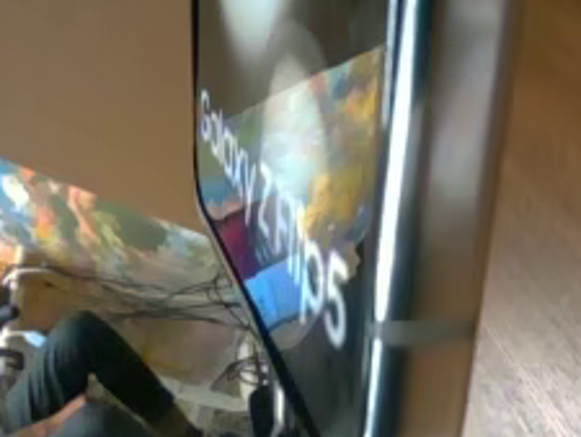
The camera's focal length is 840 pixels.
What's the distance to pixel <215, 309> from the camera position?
~254.0 cm
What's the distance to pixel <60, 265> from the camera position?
~240.9 cm
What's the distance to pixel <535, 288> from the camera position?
~45.7 cm
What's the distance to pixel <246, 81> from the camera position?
~8.4 cm
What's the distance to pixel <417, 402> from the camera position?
~5.4 cm
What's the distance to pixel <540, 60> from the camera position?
~52.2 cm
